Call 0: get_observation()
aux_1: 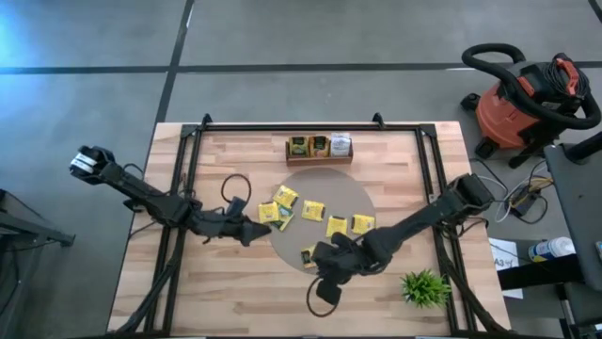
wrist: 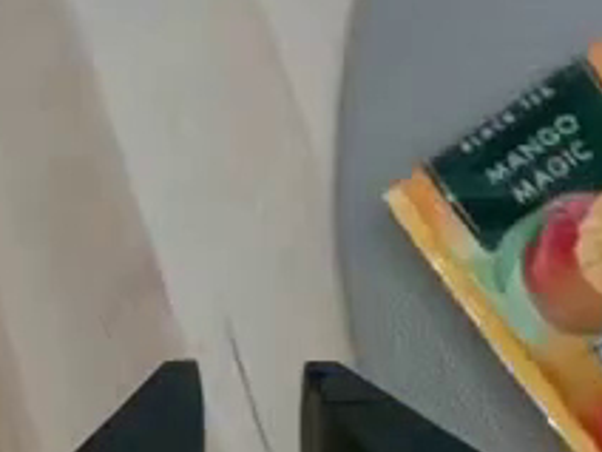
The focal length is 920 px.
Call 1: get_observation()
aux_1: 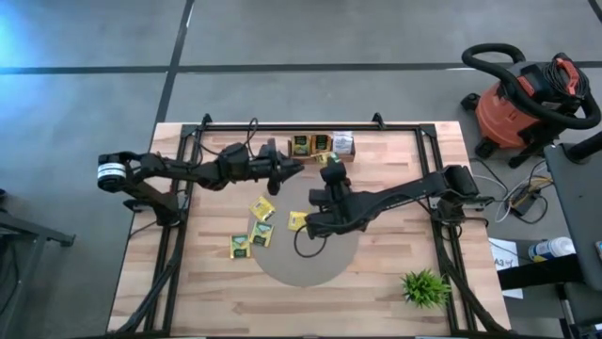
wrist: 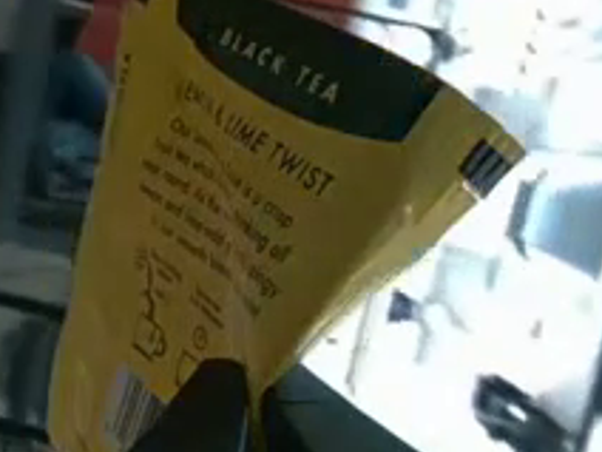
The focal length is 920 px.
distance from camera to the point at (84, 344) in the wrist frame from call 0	8.9 in
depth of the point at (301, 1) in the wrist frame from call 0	9.1 in
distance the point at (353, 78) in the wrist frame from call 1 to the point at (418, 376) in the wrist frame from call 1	152.3 in
